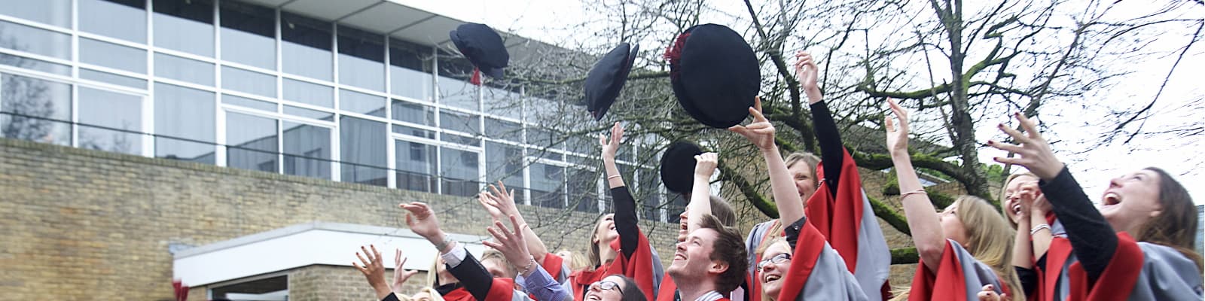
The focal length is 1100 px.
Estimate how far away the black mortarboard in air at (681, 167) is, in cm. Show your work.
Opposite edges: (687, 140), (670, 192)
Physical span ≈ 30.6 cm
Span in pixels = √((687 - 670)² + (192 - 140)²) = 55 px
Distance = focal length · physical span / span in pixels = 1100 · 30.6 / 55 = 612.0 cm
